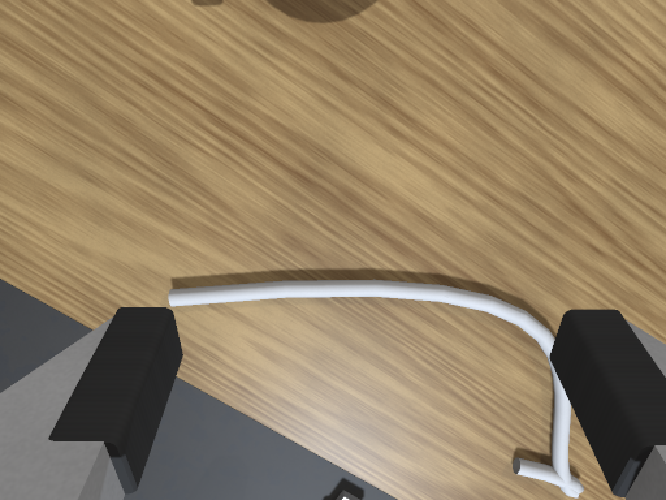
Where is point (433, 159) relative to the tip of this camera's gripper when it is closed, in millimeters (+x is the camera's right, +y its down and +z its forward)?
(33, -52, 98)

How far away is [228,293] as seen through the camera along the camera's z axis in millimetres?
201

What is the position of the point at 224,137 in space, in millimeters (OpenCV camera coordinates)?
(-42, -43, 195)

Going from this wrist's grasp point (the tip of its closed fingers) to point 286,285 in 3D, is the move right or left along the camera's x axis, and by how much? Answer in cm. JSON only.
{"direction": "left", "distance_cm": 2.5}

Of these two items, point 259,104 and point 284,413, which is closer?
point 259,104

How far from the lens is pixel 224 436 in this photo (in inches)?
8.73

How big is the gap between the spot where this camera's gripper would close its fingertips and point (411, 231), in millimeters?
110

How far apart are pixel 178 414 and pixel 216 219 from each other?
87mm

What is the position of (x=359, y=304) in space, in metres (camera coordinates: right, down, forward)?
(0.011, 0.022, 0.211)

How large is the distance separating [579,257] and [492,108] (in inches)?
2.82

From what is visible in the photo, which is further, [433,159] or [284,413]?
[284,413]

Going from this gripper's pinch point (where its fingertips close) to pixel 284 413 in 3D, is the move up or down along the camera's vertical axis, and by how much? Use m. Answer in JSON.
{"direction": "down", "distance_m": 0.054}

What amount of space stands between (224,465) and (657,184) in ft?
0.711

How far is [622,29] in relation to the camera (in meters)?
0.192

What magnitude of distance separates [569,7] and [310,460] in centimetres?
21.1

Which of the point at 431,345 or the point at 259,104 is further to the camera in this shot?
the point at 431,345

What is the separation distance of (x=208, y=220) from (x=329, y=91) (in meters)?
0.069

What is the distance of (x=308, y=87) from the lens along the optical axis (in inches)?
7.58

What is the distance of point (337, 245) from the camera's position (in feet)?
0.675

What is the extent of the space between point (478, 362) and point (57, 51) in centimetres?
20.6

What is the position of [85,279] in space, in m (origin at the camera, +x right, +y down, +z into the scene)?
(-0.100, 0.012, 0.205)

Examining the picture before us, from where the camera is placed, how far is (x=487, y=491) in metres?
0.233

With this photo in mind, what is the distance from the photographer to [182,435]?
0.221 meters

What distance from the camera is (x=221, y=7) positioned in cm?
18.5

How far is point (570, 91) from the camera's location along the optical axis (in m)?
0.196
